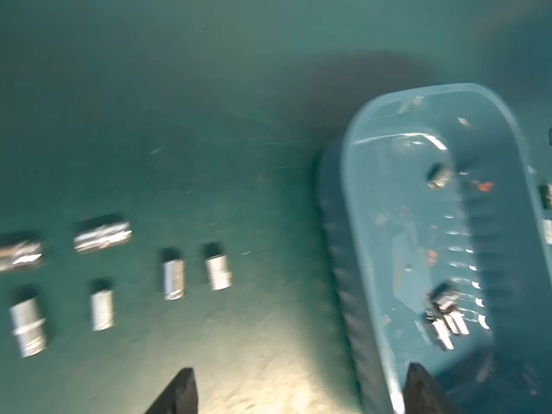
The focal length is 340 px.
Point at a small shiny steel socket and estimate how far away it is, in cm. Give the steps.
Pixel: (26, 315)
Edge pixels: (20, 302), (38, 352)
Apparent size = sqrt((38 - 20)**2 + (352 - 302)**2) = 53 px
Real size ~ 2.6 cm
Distance from the camera = focal length * real size / apparent size = 340 * 2.6 / 53 = 16.7 cm
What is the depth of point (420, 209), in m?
0.289
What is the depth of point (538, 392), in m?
0.255
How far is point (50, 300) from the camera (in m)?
0.184
